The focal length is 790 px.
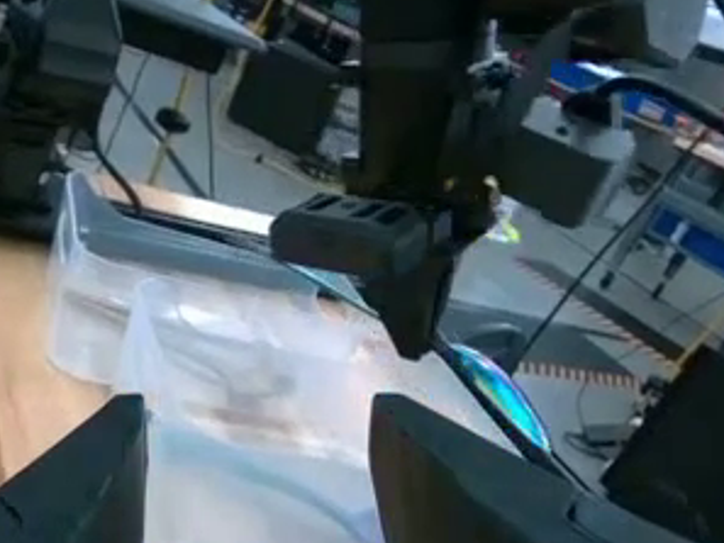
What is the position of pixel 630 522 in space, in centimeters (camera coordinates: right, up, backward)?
(2.3, -2.2, -7.6)

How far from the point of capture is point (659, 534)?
74mm

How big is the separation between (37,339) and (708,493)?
222.0 centimetres

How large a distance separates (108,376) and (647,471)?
228.8 centimetres

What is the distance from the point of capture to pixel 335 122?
15.133 ft

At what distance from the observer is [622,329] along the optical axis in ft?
14.549

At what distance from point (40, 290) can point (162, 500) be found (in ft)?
0.645

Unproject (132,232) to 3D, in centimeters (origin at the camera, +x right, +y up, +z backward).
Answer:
(-16.9, 2.9, -56.7)

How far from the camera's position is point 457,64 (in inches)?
13.35

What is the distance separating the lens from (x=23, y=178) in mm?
547

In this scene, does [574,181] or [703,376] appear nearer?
[574,181]

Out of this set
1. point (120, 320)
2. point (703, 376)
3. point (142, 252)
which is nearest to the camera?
point (120, 320)

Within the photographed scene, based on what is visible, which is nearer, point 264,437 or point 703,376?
point 264,437

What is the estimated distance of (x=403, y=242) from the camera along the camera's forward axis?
31.7cm

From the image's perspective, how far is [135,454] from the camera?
8.5 centimetres

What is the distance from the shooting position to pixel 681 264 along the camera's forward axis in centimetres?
484.6

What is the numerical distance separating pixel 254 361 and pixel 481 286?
351.5cm

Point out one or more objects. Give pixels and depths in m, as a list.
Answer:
- containers (225, 393): 0.491 m
